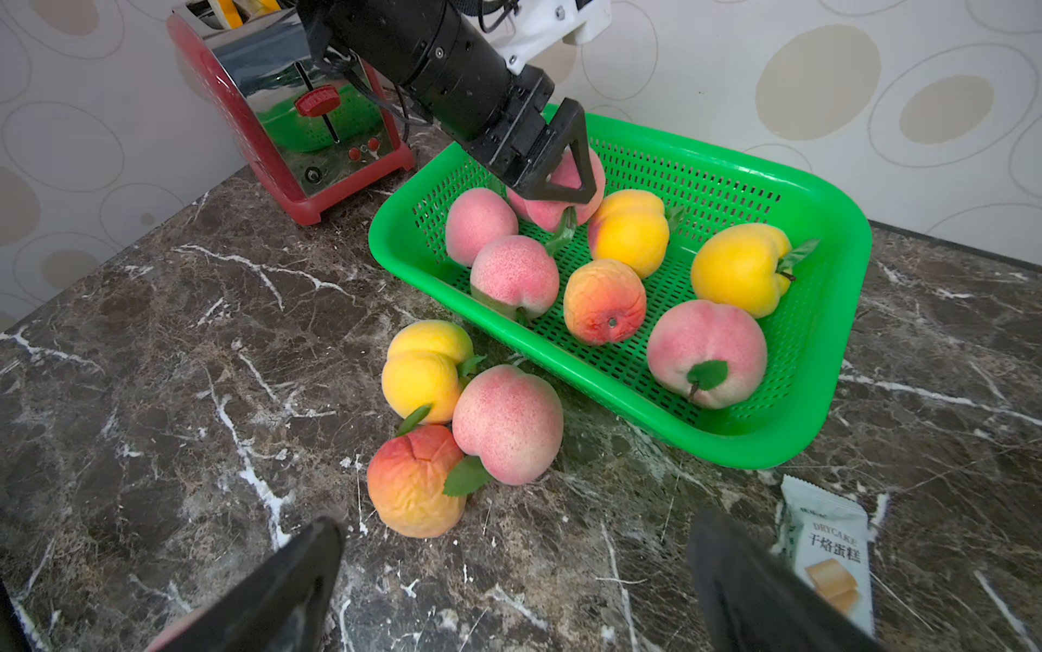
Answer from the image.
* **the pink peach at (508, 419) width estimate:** 7.8 cm
